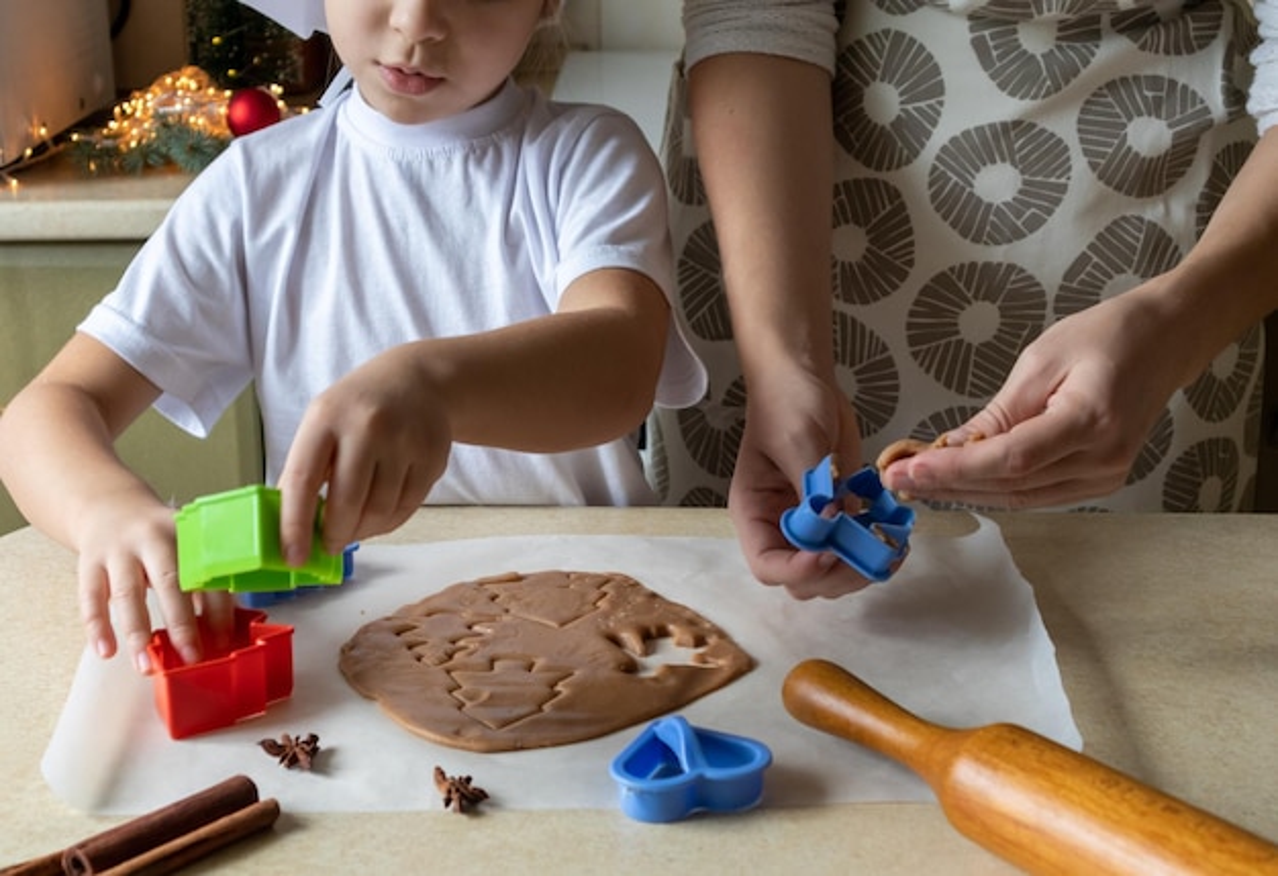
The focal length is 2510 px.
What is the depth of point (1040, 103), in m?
1.36
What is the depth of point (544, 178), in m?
1.29
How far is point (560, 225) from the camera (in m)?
1.28
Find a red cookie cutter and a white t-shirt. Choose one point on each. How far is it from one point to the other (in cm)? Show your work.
Red cookie cutter: at (223, 676), depth: about 98.0 cm
White t-shirt: at (392, 268), depth: about 129.6 cm
Gap across the image: about 18.4 cm
Depth gap = 129.6 - 98.0 = 31.6 cm
Total distance = sqrt(gap across the image^2 + depth gap^2) = sqrt(18.4^2 + 31.6^2) = 36.6 cm
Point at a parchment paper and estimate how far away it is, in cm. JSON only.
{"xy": [378, 764], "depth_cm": 95.5}
